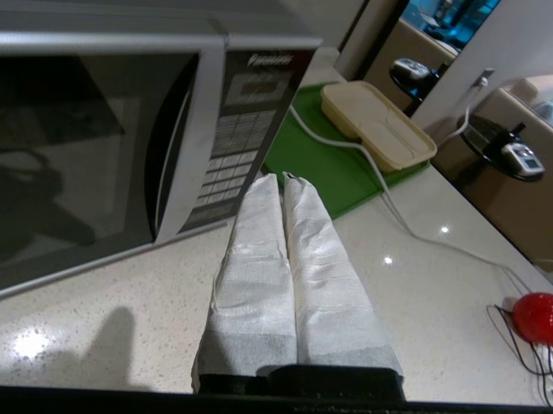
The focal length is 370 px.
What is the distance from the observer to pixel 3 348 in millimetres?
327

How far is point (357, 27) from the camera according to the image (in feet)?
3.293

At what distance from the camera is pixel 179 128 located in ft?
0.919

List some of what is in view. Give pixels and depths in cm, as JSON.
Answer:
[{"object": "tray", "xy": [329, 161], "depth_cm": 72.9}]

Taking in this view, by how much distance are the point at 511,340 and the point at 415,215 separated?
245 mm

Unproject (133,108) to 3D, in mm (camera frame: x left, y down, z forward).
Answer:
(104, -71, 261)

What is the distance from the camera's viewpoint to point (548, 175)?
1855 millimetres

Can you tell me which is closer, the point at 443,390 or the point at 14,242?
the point at 14,242

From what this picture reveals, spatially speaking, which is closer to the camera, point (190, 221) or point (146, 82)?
point (146, 82)

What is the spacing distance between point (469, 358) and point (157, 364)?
0.435 m

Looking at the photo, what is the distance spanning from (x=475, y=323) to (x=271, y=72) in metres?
0.513

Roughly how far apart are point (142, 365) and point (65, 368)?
0.236ft

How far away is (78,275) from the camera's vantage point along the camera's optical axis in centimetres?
39.9

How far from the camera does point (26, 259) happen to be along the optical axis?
313 millimetres

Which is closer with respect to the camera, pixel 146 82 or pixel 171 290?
pixel 146 82

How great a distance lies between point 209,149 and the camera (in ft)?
1.014

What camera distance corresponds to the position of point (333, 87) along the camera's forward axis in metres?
0.851

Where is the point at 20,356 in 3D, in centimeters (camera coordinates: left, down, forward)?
(24.2, 14.2, 32.9)
